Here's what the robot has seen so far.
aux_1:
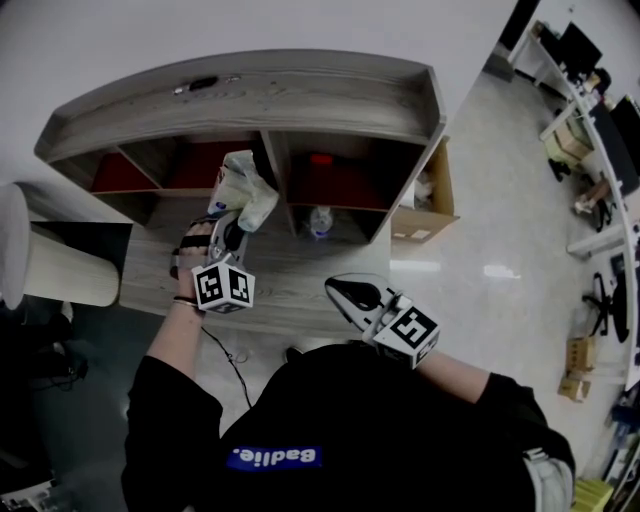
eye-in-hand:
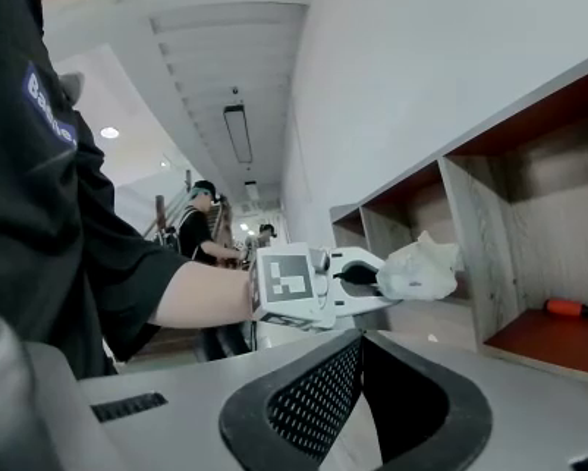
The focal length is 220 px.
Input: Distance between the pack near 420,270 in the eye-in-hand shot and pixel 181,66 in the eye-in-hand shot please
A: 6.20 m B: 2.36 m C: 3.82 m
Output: B: 2.36 m
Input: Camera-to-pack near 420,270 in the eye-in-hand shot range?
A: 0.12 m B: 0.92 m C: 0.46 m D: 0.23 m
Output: D: 0.23 m
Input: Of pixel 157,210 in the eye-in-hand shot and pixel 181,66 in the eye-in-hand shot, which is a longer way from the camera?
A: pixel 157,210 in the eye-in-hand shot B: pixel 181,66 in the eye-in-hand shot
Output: A: pixel 157,210 in the eye-in-hand shot
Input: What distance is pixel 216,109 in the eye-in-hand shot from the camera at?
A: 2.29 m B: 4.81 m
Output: A: 2.29 m
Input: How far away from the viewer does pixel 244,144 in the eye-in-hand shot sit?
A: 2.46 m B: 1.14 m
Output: A: 2.46 m
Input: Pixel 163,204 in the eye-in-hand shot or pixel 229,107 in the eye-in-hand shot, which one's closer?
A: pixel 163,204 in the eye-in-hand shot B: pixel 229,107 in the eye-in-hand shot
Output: B: pixel 229,107 in the eye-in-hand shot
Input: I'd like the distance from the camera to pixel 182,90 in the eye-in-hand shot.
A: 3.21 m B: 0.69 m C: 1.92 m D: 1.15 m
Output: C: 1.92 m
